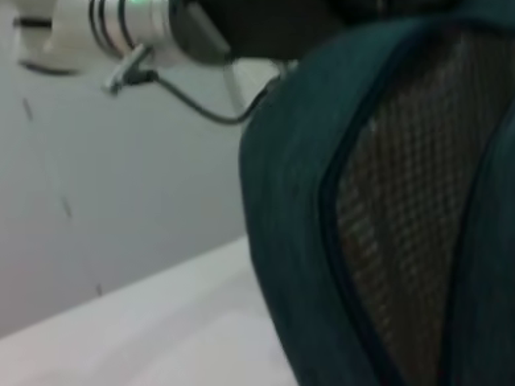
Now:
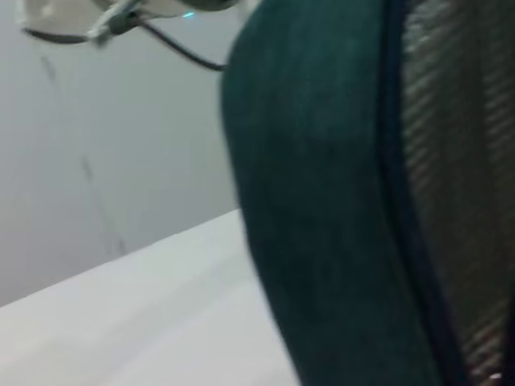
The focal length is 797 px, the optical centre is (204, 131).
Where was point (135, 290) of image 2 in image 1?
[123, 324]
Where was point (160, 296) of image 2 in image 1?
[148, 329]
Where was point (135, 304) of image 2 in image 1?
[123, 337]
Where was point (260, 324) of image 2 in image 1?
[249, 352]
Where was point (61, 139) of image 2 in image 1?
[41, 180]
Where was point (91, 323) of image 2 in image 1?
[81, 356]
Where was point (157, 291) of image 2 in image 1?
[145, 324]
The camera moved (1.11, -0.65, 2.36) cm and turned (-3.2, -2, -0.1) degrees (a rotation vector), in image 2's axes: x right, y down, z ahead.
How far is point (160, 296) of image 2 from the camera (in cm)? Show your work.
In image 1: (148, 329)
Lens distortion: small
Without the rotation = (148, 329) rotated by (3.2, 2, 0.1) degrees = (176, 282)
Shift in x = 176 - 160 = 16 px
Pixels from centre = 176 - 204 = -28 px
Depth = (focal length · move right - pixels from centre · move ahead) / shift = (797 · 1.11 - (-28) · 2.36) / 16 = (884.67 - (-66.08)) / 16 = 950.75 / 16 = 59.4 cm
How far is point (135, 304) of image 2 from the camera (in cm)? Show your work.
In image 1: (123, 337)
Lens distortion: small
Without the rotation = (123, 337) rotated by (3.2, 2, 0.1) degrees = (152, 289)
Shift in x = 152 - 135 = 17 px
Pixels from centre = 152 - 204 = -52 px
Depth = (focal length · move right - pixels from centre · move ahead) / shift = (797 · 1.11 - (-52) · 2.36) / 17 = (884.67 - (-122.72)) / 17 = 1007.39 / 17 = 59.3 cm
